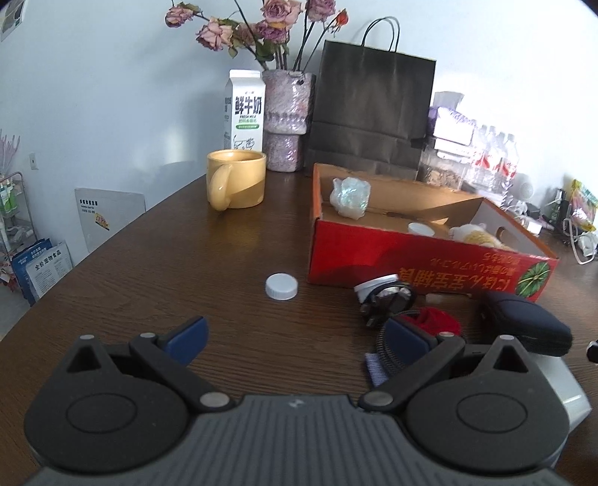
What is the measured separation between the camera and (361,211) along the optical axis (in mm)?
413

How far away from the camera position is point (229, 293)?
25.6cm

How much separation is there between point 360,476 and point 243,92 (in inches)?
23.76

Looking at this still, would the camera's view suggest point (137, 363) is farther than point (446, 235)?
No

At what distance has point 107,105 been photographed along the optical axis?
28.05 inches

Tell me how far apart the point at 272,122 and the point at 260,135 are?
42 millimetres

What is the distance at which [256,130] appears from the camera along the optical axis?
559mm

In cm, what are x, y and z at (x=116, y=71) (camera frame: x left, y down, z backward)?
(60.8, -59.8, -64.9)

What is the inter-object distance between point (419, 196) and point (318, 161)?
256 mm

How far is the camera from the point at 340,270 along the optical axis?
26.5 centimetres

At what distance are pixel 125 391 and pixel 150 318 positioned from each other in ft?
0.595

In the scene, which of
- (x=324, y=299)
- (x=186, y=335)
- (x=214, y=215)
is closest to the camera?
(x=186, y=335)

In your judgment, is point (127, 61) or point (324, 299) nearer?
point (324, 299)

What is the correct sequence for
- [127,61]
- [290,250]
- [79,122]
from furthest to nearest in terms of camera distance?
[79,122] > [127,61] > [290,250]

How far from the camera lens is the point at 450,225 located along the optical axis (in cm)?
46.8

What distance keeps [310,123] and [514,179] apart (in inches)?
23.19

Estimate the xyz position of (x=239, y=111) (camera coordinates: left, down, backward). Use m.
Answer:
(0.120, -0.285, -0.520)

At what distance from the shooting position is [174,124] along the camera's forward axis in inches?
28.57

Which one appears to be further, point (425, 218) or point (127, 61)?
point (127, 61)

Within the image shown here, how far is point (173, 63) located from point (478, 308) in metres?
0.915

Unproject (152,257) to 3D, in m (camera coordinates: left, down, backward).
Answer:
(0.166, 0.009, -0.290)

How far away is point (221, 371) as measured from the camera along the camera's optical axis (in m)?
0.181

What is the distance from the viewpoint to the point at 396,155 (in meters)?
0.572
